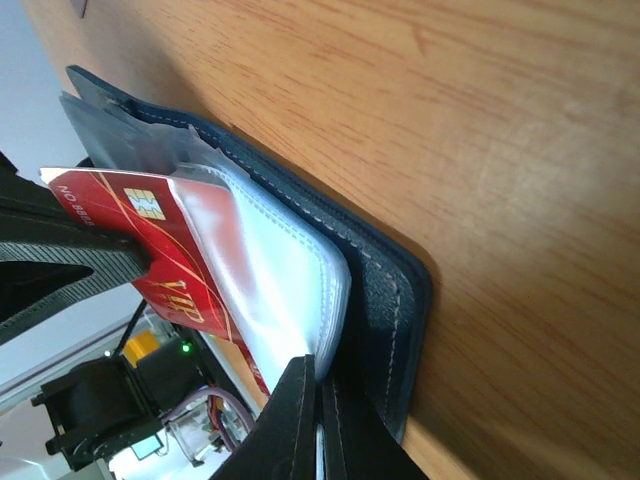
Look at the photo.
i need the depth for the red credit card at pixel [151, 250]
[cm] Roughly 12.3 centimetres.
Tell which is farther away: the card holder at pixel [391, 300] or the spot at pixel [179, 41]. It would be the spot at pixel [179, 41].
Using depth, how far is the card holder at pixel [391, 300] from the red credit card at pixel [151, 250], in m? Best guess: 0.088 metres.
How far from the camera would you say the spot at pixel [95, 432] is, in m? The camera is 0.339 metres from the spot at pixel [95, 432].
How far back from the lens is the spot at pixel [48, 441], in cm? The depth is 32.6 centimetres.
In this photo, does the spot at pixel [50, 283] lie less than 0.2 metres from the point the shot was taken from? Yep
